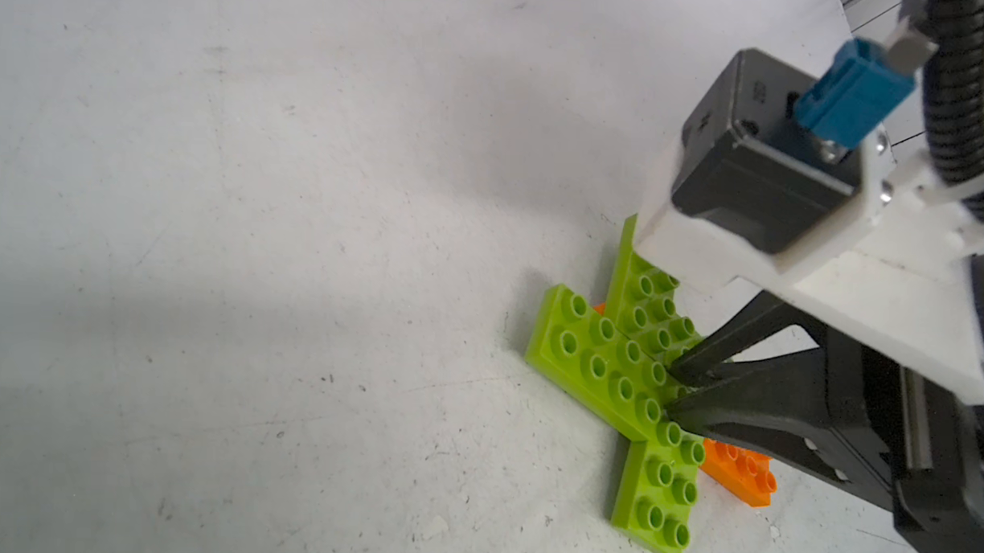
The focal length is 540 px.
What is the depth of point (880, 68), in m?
0.10
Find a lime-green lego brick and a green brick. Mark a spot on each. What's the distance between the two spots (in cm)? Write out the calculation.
Lime-green lego brick: at (582, 352), depth ≈ 20.7 cm
Green brick: at (641, 299), depth ≈ 23.9 cm
Difference in the image plane ≈ 3.7 cm
Depth difference = 23.9 − 20.7 = 3.2 cm
Distance = √(difference in the image plane² + depth difference²) = √(3.7² + 3.2²) = 4.9 cm
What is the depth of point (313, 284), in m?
0.17
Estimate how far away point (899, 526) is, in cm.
14.7
